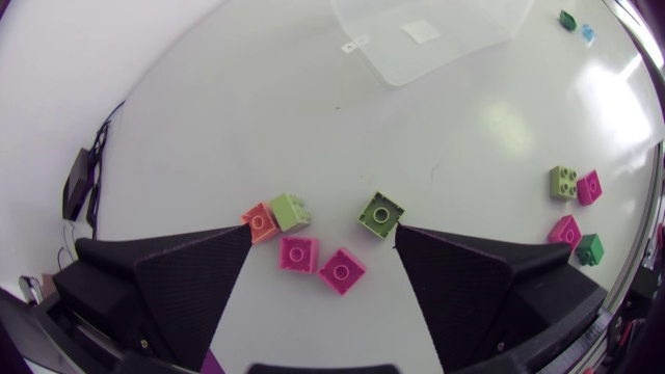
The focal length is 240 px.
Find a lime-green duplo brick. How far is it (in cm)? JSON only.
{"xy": [289, 212], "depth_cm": 20.5}
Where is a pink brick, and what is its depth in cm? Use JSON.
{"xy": [343, 269], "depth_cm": 18.9}
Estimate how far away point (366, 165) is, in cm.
22.9
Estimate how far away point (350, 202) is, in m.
0.223
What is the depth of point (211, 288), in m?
0.068
